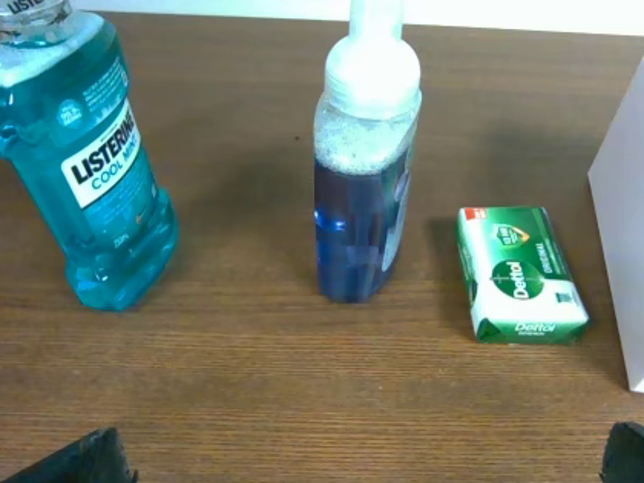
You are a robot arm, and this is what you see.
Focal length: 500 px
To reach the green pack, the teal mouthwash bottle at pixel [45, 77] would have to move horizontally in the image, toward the right.
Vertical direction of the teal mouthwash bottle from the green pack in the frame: up
